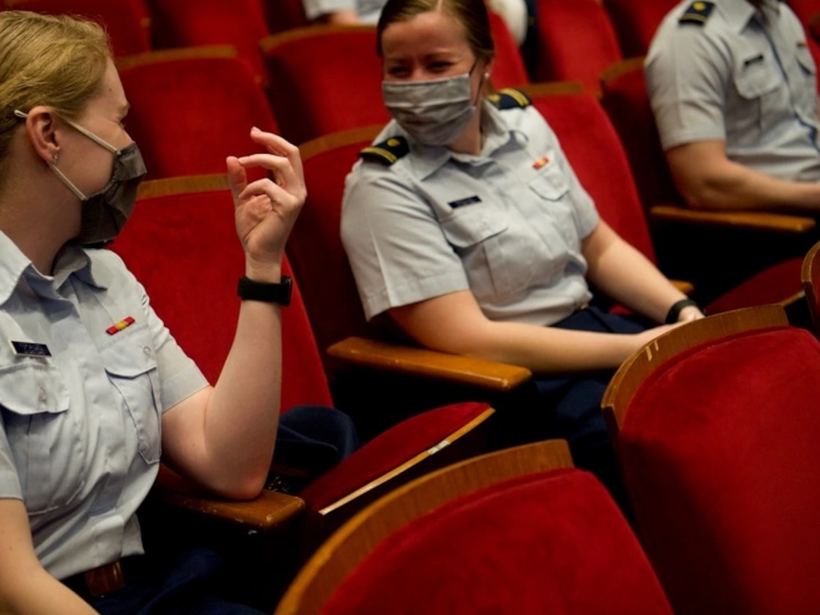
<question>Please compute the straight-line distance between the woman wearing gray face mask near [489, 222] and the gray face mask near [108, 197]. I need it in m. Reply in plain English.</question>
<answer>Going straight from the woman wearing gray face mask near [489, 222] to the gray face mask near [108, 197] covers 0.66 m.</answer>
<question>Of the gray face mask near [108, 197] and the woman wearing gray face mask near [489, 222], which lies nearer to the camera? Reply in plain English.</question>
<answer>Of the gray face mask near [108, 197] and the woman wearing gray face mask near [489, 222], the shallower in depth is the gray face mask.</answer>
